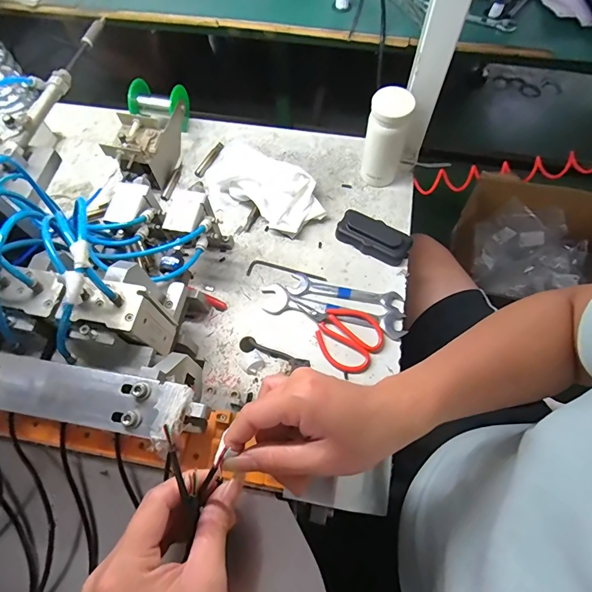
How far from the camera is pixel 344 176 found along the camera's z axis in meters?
0.621

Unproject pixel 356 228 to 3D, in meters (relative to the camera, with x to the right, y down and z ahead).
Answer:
(0.087, -0.097, 0.549)

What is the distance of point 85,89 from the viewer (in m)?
1.369

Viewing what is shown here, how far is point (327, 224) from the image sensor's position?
1.904 feet

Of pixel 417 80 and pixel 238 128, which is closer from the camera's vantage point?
pixel 417 80

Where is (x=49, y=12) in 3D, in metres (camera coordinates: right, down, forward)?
(-0.388, -0.445, 0.601)

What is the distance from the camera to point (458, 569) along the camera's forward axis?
292 mm

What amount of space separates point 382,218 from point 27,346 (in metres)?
0.469

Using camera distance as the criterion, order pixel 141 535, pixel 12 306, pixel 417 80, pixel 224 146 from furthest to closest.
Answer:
1. pixel 224 146
2. pixel 417 80
3. pixel 12 306
4. pixel 141 535

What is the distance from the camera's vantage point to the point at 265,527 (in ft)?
1.283

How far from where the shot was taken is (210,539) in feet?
0.776

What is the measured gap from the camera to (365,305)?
0.521 meters

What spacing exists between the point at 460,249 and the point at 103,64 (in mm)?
1372

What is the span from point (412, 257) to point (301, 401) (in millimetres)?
485

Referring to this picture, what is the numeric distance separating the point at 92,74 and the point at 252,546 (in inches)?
62.09

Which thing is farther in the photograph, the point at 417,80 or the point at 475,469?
the point at 417,80

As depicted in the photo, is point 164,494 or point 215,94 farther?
point 215,94

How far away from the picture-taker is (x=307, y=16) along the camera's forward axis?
0.590 metres

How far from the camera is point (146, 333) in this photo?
0.353m

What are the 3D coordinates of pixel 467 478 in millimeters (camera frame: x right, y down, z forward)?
(162, 172, 361)

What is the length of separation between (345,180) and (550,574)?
533 mm

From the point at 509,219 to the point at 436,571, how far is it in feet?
3.285

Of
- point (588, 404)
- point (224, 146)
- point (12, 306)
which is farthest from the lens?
point (224, 146)
